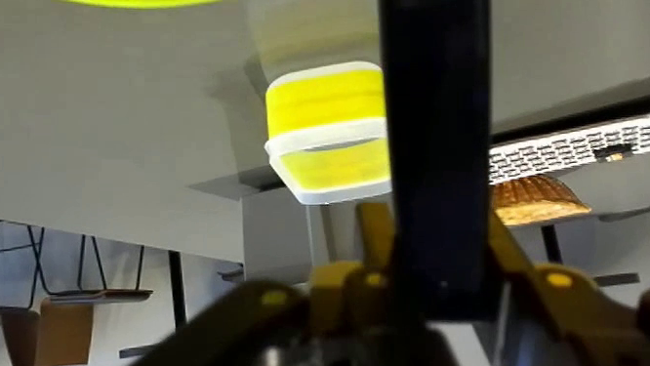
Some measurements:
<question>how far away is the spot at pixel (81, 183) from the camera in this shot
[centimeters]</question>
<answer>about 77.6 cm</answer>
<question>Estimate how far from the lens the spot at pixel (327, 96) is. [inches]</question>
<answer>about 22.4 in</answer>
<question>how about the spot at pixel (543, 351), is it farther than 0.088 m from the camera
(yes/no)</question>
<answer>yes</answer>
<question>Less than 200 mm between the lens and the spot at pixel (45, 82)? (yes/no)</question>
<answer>no</answer>
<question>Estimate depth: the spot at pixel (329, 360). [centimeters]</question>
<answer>about 12.1 cm</answer>
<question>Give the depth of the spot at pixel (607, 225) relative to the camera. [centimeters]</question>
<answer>about 300.4 cm</answer>
